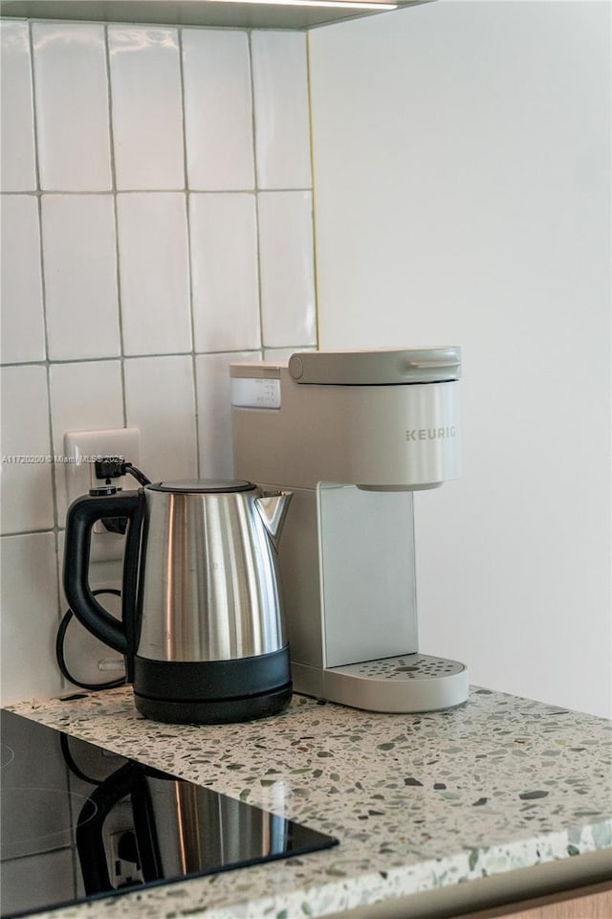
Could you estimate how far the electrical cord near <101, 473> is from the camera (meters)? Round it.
1.74 meters from the camera.

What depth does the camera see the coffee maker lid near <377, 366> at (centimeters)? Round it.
The camera is 161 centimeters from the coffee maker lid near <377, 366>.

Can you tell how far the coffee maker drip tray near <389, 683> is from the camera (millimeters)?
I'd estimate 1638 millimeters.

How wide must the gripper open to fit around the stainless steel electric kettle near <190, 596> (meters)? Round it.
That'd be about 0.21 meters.

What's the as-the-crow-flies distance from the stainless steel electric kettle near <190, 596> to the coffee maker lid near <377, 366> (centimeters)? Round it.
I get 25 centimeters.

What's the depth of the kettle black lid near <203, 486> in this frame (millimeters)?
Looks like 1655 millimeters.

